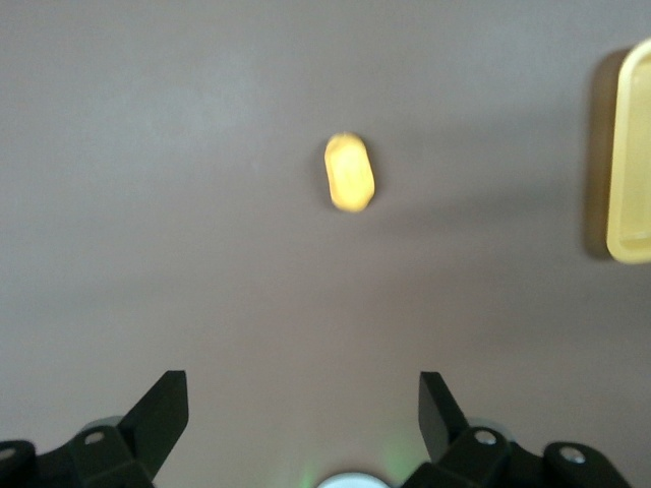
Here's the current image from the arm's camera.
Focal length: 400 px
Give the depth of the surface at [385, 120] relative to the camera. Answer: About 18.9 inches.
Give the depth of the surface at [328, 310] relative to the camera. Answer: About 21.6 inches.
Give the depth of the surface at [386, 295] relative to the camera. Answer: About 21.2 inches.
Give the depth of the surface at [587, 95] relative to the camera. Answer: About 18.2 inches.
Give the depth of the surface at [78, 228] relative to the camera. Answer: About 21.0 inches.
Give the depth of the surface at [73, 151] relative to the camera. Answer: About 19.9 inches.
